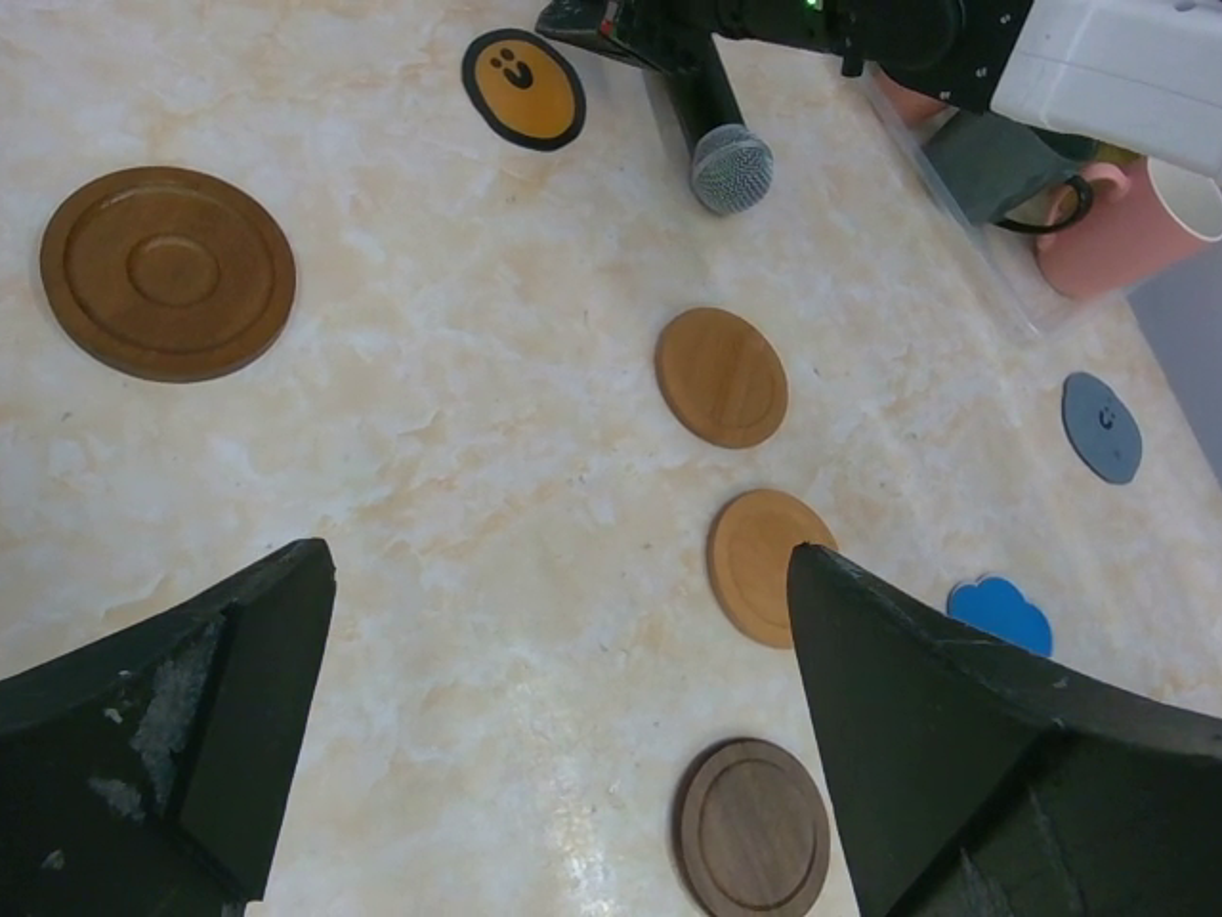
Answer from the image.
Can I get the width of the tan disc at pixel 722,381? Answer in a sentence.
A grasp on the tan disc at pixel 722,381 requires a jaw opening of about 9.1 cm.
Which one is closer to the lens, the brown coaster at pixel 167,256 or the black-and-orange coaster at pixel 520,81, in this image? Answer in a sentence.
Weighing the brown coaster at pixel 167,256 against the black-and-orange coaster at pixel 520,81 for camera distance, the nearer is the brown coaster.
